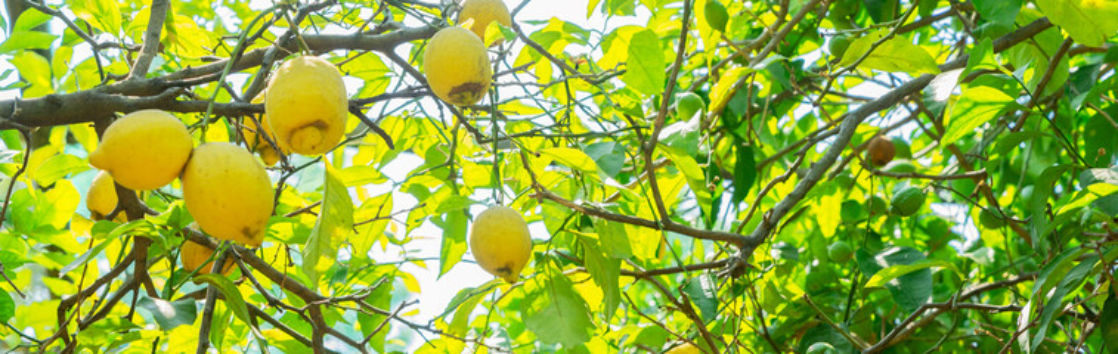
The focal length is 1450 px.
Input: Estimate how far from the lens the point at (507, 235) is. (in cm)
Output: 121.5
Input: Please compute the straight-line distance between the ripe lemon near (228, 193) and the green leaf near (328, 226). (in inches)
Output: 6.5
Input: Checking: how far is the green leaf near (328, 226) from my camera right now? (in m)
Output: 1.180
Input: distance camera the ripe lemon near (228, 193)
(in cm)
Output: 102.4
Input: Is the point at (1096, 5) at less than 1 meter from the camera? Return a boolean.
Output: false
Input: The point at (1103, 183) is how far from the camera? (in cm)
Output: 136.6
